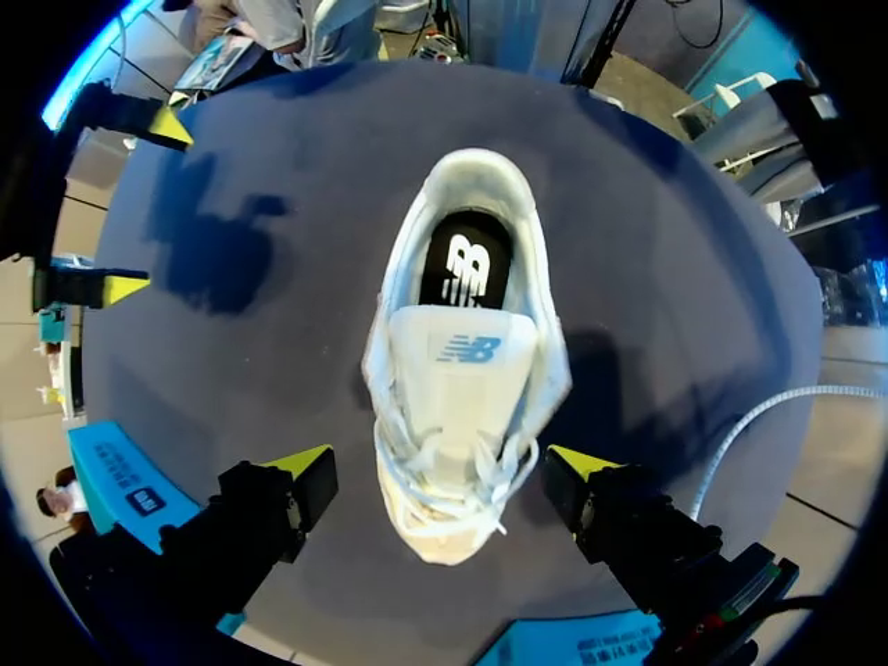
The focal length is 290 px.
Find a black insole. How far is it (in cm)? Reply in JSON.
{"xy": [469, 249], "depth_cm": 15.5}
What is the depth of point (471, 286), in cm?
15.9
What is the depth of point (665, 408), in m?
0.223
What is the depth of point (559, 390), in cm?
12.5
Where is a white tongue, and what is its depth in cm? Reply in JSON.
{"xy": [464, 360], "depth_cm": 12.9}
